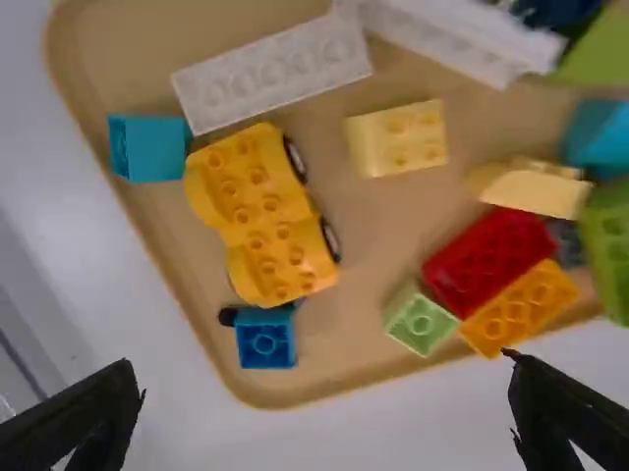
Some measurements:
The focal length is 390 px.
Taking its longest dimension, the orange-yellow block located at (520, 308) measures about 6 centimetres.
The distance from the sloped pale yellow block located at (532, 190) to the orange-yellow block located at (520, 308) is 7 centimetres.
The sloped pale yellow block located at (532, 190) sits 18 centimetres from the camera.
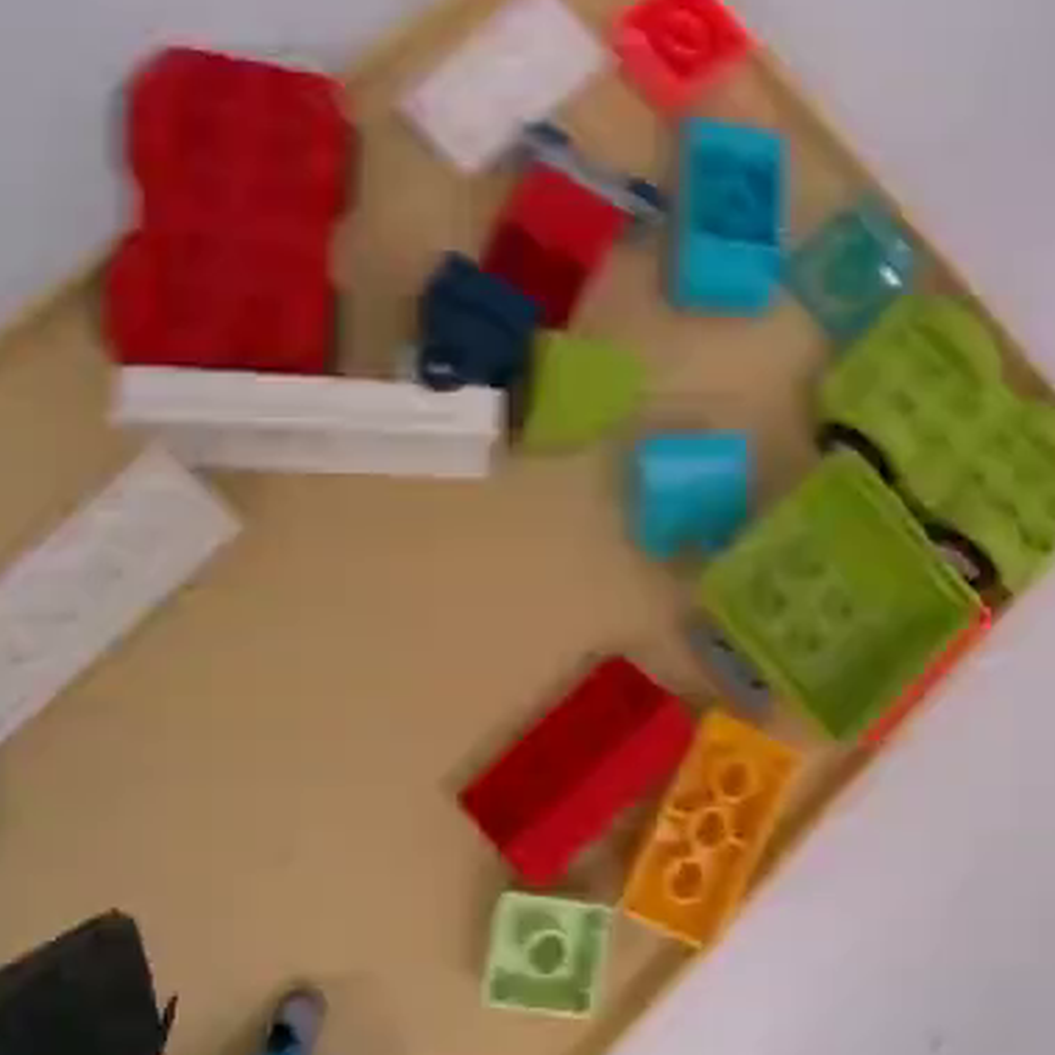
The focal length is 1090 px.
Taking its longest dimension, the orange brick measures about 6 centimetres.
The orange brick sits 32 centimetres from the camera.
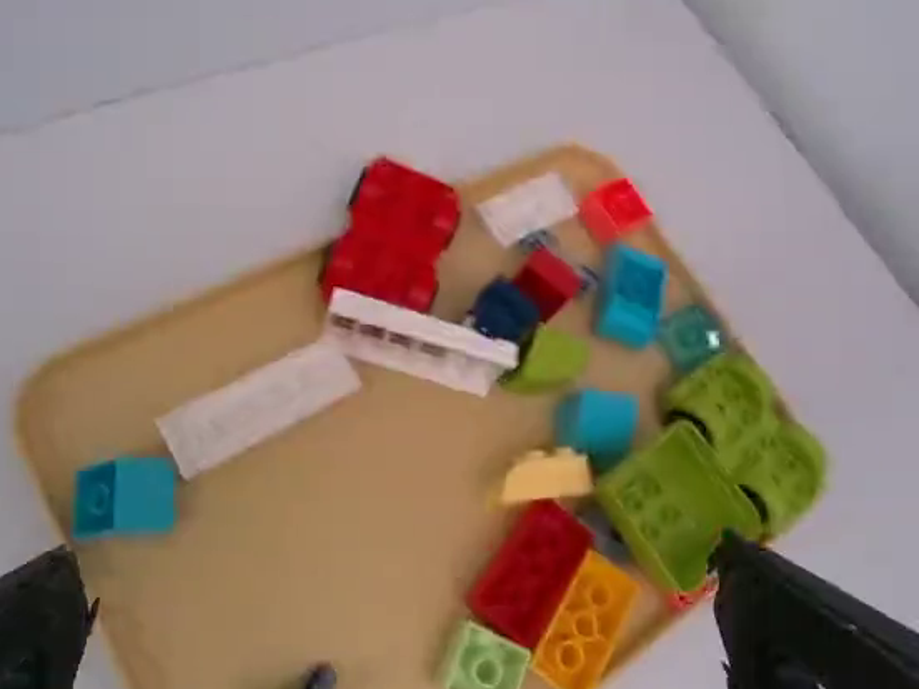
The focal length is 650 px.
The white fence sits 34 centimetres from the camera.
